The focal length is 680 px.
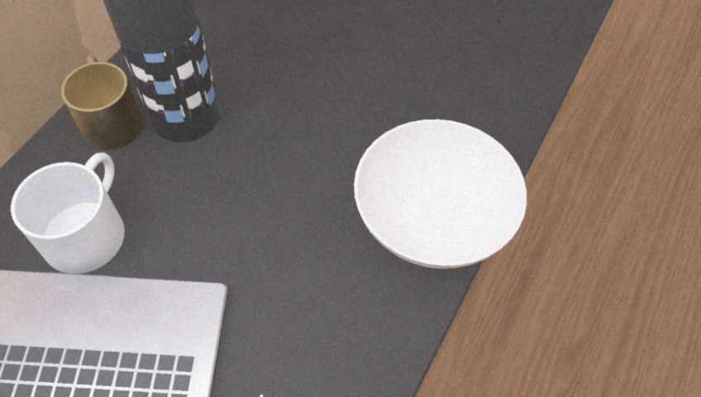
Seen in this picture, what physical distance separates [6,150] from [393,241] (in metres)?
0.70

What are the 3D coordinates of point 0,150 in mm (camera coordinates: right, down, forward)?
(-556, -75, 1077)

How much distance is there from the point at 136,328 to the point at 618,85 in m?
1.64

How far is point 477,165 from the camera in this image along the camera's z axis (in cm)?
79.4

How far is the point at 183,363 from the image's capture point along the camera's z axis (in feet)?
2.23

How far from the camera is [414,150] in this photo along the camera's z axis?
2.630ft

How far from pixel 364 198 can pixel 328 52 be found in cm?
26.0

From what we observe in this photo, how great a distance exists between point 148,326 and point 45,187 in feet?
0.63

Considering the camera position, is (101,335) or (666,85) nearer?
(101,335)

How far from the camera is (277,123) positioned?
85.5 centimetres

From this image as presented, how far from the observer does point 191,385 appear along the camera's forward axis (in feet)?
2.20

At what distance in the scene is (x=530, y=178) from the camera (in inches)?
69.30

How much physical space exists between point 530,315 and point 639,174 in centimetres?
51.7

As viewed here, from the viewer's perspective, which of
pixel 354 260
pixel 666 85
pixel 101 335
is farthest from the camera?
pixel 666 85

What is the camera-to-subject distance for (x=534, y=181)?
175.5 cm

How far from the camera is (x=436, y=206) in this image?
790mm

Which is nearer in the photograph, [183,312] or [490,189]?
[183,312]

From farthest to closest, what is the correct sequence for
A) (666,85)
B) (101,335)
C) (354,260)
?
(666,85), (354,260), (101,335)

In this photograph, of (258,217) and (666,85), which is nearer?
(258,217)

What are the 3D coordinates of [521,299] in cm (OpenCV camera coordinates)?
(39.8, 23.6, 158.3)

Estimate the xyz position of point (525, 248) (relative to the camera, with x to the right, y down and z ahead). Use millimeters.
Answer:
(426, 122, 1653)

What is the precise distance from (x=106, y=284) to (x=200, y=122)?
221 mm

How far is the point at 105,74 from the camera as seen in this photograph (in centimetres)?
82.0
